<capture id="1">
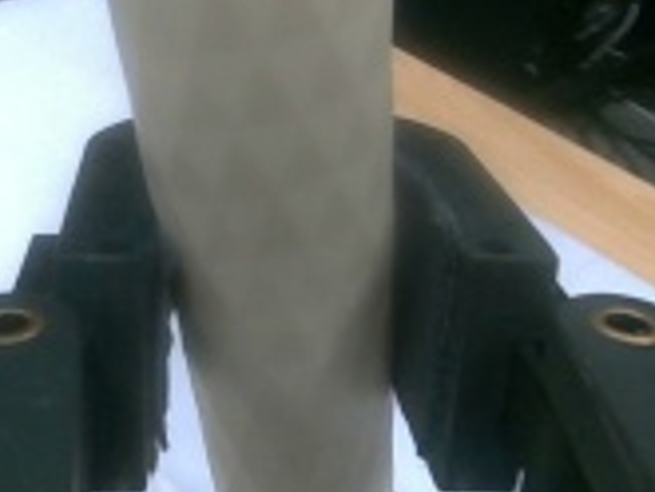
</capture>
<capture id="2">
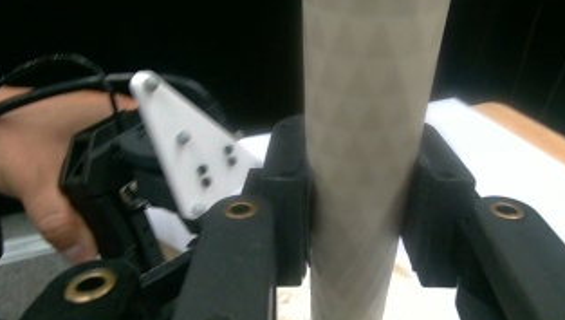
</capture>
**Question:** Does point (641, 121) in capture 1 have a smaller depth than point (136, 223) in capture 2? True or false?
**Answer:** False.

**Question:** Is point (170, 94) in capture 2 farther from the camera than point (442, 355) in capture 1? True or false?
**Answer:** True.

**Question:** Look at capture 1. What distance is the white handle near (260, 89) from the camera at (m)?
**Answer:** Approx. 0.071 m.

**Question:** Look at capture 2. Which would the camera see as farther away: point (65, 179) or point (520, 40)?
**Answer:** Point (520, 40).

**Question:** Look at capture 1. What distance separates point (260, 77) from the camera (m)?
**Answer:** Approx. 0.070 m.

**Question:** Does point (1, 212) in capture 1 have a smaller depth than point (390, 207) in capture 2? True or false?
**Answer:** False.

